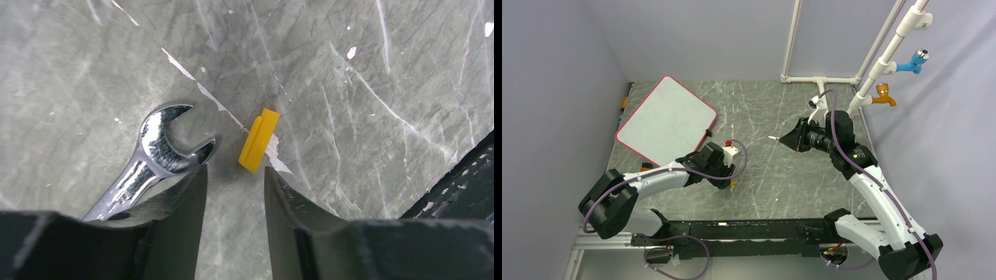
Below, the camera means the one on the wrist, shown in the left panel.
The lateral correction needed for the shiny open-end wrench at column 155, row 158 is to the left.
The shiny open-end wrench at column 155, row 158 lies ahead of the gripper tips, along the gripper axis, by 8 millimeters.
